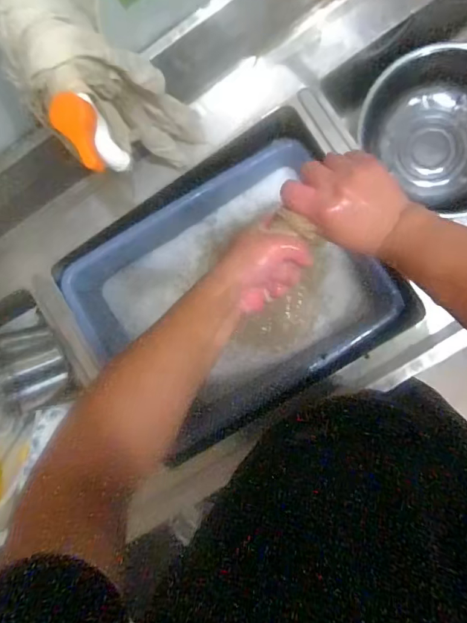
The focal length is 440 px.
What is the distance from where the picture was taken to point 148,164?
73.2 centimetres

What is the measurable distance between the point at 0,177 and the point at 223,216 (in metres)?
0.39

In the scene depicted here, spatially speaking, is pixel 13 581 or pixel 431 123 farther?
pixel 431 123

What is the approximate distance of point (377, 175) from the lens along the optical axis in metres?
0.42

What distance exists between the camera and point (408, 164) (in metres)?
0.91

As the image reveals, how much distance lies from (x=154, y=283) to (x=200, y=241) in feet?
0.41

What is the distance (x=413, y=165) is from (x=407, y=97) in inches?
5.37

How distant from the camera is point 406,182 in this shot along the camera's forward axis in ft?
3.04

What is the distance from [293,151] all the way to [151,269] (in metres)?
0.34

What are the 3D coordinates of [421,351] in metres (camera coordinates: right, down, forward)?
(0.293, 0.063, 0.684)

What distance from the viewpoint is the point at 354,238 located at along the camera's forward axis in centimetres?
43.5

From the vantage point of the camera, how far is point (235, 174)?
0.78m

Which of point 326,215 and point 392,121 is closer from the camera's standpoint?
point 326,215

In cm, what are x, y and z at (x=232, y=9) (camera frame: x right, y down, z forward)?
(-0.2, -41.4, 58.8)

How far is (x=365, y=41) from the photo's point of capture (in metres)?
0.68

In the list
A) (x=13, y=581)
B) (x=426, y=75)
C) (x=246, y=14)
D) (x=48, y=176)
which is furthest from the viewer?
(x=426, y=75)

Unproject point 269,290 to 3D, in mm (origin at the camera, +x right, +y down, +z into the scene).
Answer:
(40, -24, 484)

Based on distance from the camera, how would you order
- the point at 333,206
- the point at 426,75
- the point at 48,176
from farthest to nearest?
the point at 426,75
the point at 48,176
the point at 333,206

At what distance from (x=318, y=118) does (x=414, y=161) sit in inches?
12.72

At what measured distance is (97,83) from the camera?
1.369 feet

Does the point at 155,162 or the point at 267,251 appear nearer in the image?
the point at 267,251

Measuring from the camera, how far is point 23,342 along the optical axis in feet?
2.37

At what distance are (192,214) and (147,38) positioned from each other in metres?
0.32
